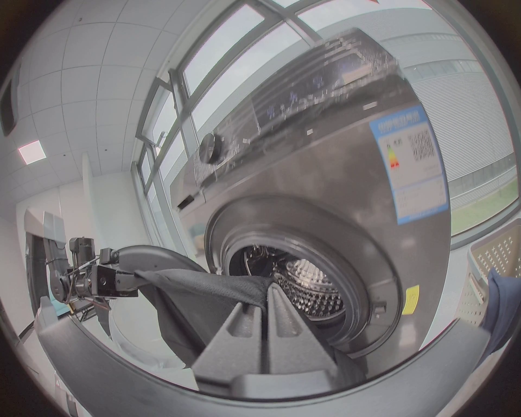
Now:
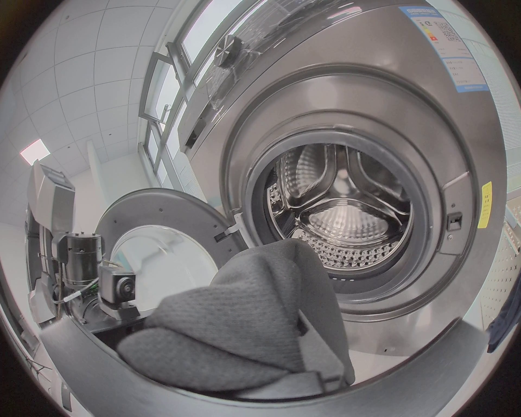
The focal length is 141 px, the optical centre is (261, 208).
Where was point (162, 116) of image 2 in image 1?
[158, 141]
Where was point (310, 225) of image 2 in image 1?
[287, 270]
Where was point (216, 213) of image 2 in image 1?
[200, 269]
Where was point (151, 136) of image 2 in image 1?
[145, 157]
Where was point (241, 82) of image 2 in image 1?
[220, 183]
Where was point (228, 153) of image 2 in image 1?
[211, 228]
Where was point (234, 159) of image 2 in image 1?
[216, 234]
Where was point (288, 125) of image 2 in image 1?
[254, 226]
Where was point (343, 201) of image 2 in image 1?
hidden
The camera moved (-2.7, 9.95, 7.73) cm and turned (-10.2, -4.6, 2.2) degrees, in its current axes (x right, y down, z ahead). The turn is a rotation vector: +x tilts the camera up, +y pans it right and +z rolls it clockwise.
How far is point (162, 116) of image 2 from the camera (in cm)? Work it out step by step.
Match in image 1: (158, 141)
Lens distortion: too large to triangulate
Estimated depth ~ 175.9 cm
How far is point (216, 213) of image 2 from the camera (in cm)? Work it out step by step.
Match in image 1: (200, 269)
Lens distortion: too large to triangulate
Estimated depth ~ 31.6 cm
